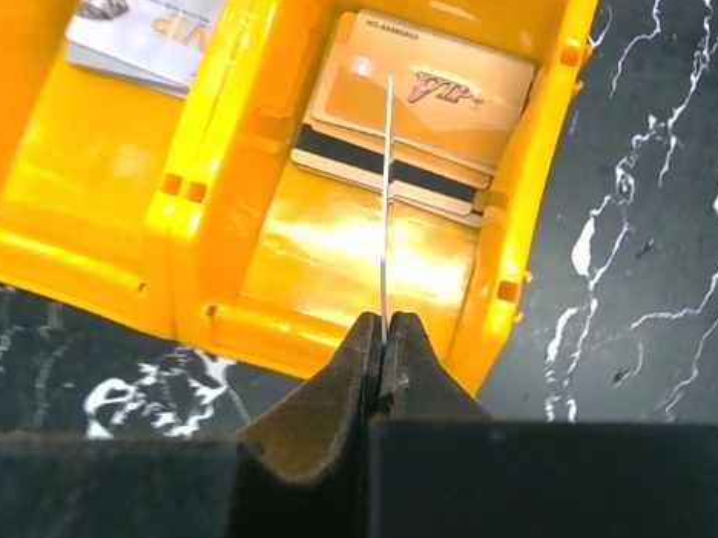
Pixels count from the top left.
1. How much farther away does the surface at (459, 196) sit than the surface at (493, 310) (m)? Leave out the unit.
0.075
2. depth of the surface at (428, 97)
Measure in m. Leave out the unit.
0.299
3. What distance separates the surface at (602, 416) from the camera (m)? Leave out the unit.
0.292
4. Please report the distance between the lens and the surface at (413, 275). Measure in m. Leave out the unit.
0.303
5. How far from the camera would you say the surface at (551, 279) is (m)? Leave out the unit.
0.300
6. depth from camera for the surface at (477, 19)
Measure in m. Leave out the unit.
0.277
